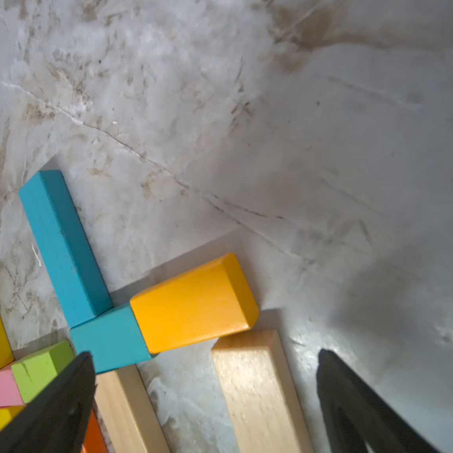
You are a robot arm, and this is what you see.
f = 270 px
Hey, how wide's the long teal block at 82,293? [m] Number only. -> 0.032
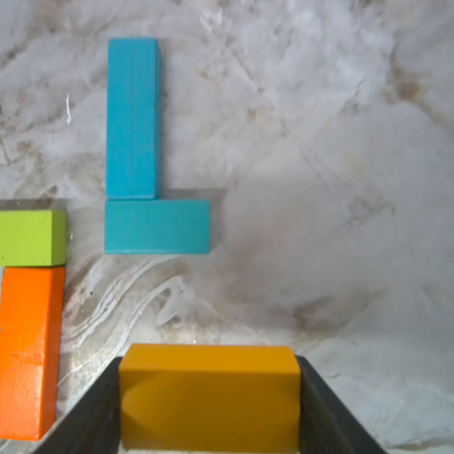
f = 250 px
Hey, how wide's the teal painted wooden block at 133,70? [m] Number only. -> 0.030
